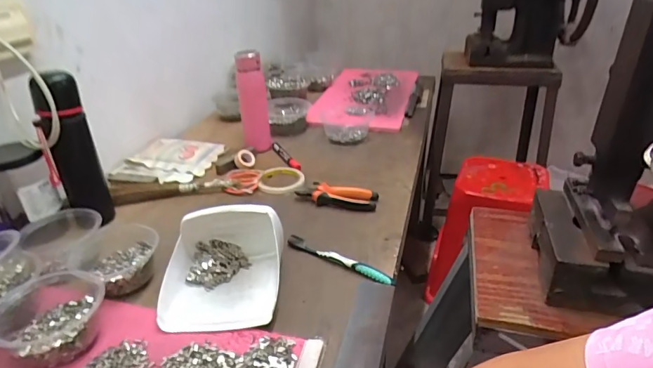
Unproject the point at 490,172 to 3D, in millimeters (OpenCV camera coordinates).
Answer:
(545, -39, 1433)

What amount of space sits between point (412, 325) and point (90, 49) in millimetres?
1369

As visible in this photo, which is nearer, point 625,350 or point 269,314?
point 625,350

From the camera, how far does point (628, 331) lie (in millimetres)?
299

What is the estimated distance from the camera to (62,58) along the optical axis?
802mm

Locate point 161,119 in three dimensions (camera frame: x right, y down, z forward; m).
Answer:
(-0.481, -0.188, 1.260)

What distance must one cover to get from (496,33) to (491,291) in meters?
1.301

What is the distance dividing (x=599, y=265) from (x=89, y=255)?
2.329 feet

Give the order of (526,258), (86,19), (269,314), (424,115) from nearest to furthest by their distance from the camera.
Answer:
(269,314) < (526,258) < (86,19) < (424,115)

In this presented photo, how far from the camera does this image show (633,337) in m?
0.291

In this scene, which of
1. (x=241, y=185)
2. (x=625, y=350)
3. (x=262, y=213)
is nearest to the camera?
(x=625, y=350)

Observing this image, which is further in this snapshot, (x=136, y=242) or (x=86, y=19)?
(x=86, y=19)

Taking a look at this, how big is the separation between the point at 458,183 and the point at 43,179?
45.83 inches

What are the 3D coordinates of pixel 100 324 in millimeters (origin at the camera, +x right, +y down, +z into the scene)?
(-274, 170, 523)

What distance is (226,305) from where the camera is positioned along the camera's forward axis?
1.843 ft

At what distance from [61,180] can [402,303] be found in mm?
1259

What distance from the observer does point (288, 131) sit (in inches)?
43.70

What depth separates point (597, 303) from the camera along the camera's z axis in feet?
1.913

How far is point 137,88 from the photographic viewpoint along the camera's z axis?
1156 millimetres

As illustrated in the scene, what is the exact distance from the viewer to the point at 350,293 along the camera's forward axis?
1.921ft

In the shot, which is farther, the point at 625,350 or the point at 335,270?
the point at 335,270

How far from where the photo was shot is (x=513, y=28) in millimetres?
1621

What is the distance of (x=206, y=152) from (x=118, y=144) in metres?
0.487
